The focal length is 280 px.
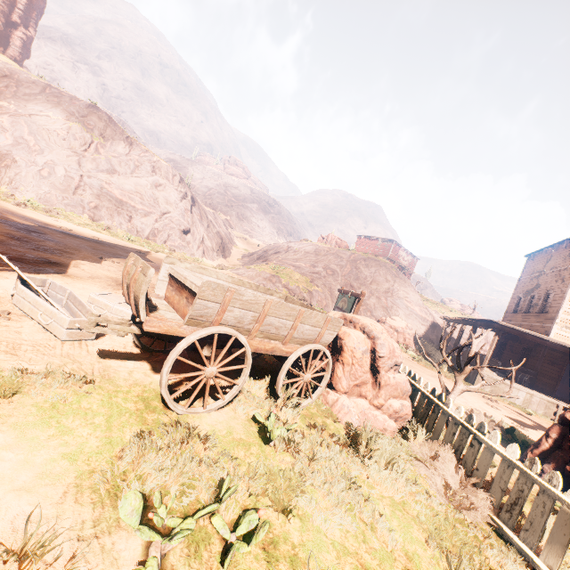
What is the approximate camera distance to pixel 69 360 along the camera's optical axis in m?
3.65

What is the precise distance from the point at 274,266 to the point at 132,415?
28.1 metres

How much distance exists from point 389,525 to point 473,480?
157cm

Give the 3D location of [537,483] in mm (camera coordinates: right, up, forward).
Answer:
(2836, -2226, 3201)

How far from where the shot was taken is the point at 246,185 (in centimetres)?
6994

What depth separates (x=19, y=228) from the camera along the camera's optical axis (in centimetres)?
1123

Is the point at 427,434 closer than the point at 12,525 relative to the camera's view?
No

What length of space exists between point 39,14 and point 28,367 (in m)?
71.8

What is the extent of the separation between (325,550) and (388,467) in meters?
1.61

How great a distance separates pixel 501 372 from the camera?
2138 cm

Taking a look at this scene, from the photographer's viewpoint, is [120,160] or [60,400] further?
[120,160]

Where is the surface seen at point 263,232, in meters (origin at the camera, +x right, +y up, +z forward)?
(-4.91, 11.72, 64.12)

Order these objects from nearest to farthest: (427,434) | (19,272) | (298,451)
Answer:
(298,451) < (19,272) < (427,434)

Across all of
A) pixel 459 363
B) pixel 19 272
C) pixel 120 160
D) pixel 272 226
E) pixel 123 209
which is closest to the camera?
pixel 19 272

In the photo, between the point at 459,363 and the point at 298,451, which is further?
the point at 459,363

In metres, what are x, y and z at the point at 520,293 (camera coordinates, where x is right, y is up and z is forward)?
(19.35, -0.69, 23.41)

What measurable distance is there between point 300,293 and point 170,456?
24108 mm

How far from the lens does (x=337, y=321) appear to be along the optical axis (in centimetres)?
494

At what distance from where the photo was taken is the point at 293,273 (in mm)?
30859

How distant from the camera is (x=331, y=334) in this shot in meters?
4.96

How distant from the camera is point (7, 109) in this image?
2764 cm

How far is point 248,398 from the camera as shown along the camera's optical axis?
4332mm

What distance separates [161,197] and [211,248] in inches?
312
